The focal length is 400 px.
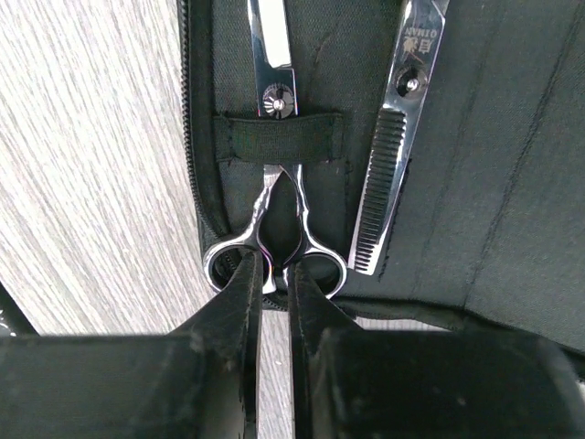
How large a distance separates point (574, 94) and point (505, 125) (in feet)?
0.063

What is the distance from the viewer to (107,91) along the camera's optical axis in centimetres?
12.0

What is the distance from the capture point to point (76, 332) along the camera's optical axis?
7.08 inches

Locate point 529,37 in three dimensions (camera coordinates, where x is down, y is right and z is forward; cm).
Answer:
(-5.0, 6.6, 10.9)

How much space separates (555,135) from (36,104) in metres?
0.163

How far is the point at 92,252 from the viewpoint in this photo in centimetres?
15.5

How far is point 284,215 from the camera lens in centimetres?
14.2

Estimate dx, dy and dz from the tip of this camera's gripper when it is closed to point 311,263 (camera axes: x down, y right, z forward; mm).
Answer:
(0, 12, 2)

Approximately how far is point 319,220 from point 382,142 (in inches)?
1.43

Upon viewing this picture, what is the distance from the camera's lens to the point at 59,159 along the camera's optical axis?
13.2 centimetres

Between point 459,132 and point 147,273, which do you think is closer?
point 459,132

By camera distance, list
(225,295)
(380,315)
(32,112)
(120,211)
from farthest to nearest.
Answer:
(380,315), (120,211), (32,112), (225,295)

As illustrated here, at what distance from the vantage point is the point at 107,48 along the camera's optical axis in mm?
114

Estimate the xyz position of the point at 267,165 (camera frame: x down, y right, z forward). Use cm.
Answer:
(-1.7, -0.8, 12.9)

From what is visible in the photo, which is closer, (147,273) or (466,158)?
(466,158)

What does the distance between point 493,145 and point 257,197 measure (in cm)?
7.9

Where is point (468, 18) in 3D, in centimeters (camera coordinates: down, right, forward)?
(-5.5, 4.8, 10.8)

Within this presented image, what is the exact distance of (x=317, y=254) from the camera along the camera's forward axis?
5.76 inches

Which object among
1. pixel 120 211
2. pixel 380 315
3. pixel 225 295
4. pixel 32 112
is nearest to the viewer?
pixel 225 295

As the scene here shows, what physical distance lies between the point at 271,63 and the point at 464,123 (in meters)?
0.063

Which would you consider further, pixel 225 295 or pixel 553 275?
pixel 553 275

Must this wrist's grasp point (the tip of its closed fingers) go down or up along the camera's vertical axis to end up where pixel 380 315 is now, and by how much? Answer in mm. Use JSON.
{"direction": "down", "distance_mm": 24}

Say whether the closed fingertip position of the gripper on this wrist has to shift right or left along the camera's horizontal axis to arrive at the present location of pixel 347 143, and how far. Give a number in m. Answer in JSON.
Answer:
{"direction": "right", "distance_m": 0.023}

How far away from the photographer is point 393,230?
0.146 metres

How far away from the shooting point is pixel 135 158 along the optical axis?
0.133m

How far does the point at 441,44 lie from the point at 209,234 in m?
0.097

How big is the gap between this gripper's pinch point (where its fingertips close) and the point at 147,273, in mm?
56
